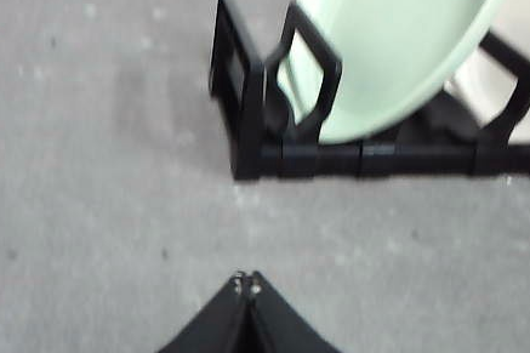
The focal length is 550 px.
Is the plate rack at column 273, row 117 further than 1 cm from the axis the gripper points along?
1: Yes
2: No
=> 1
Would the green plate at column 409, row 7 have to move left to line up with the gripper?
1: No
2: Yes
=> 2
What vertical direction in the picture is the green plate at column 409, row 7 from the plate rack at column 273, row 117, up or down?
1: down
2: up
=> 2
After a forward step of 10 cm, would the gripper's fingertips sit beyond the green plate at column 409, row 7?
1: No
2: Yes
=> 1
